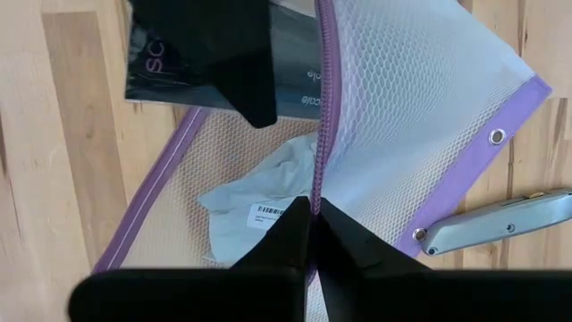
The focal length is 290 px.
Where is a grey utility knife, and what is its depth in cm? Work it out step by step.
Location: (496, 224)
Opposite edges: (490, 204), (498, 239)
Size in the image = sqrt((498 - 490)^2 + (239 - 204)^2) = 36 px
Real size: about 3.1 cm
Distance = focal length * real size / size in the image = 290 * 3.1 / 36 = 25.0 cm
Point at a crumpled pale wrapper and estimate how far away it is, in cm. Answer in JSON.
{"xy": [259, 210], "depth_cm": 24.1}
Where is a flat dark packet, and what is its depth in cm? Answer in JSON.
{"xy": [297, 79], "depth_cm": 23.4}
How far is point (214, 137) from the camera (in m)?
0.243
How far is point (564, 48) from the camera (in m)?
0.247
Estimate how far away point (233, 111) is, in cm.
24.0
